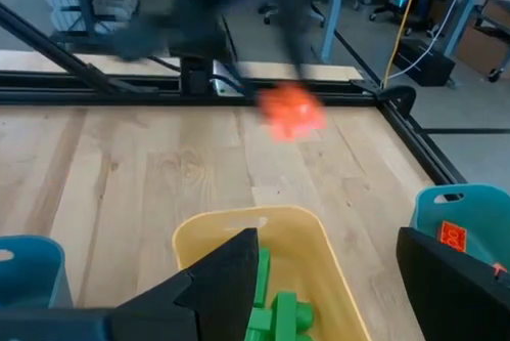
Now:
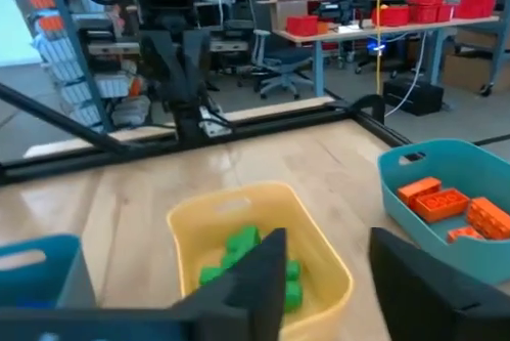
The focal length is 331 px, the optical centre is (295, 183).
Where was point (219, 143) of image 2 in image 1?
[228, 105]
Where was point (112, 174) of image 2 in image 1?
[98, 119]
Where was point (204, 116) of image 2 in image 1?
[217, 72]
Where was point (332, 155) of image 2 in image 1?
[353, 153]
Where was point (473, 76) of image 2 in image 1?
[487, 57]
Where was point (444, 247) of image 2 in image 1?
hidden
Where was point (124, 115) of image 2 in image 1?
[107, 5]
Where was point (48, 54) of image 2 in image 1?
out of view
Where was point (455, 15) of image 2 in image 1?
out of view
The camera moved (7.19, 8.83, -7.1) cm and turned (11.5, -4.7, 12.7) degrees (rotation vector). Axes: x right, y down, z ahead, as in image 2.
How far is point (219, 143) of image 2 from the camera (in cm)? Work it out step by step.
In image 1: (228, 105)
Lens distortion: small
Without the rotation = (228, 105) rotated by (-11.5, 4.7, -12.7) degrees = (249, 186)
Parallax in y = 186 − 143 = 43 px
Pixels from centre = 186 − 183 = 3 px
Depth = (focal length × move down − pixels from centre × move ahead) / parallax = (331 × 8.83 − 3 × (-7.1)) / 43 = (2922.73 − (-21.3)) / 43 = 2944.03 / 43 = 68.5 cm
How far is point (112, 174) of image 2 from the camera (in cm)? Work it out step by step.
In image 1: (98, 119)
Lens distortion: small
Without the rotation = (98, 119) rotated by (-11.5, 4.7, -12.7) degrees = (132, 227)
Parallax in y = 227 − 174 = 53 px
Pixels from centre = 227 − 183 = 44 px
Depth = (focal length × move down − pixels from centre × move ahead) / parallax = (331 × 8.83 − 44 × (-7.1)) / 53 = (2922.73 − (-312.4)) / 53 = 3235.13 / 53 = 61.0 cm
